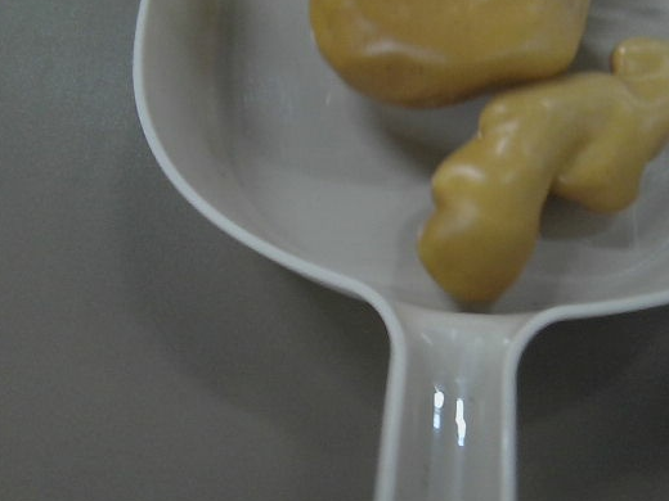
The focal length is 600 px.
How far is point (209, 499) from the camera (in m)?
0.207
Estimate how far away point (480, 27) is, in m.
0.185
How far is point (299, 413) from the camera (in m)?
0.211
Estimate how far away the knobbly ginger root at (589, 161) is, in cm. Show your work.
Physical span ≈ 5.0 cm
Opposite edges: (535, 85), (622, 207)
Span in pixels = √((622 − 535)² + (207 − 85)²) = 150 px
Depth = focal length × physical span ÷ span in pixels = 600 × 5.0 ÷ 150 = 20.0 cm
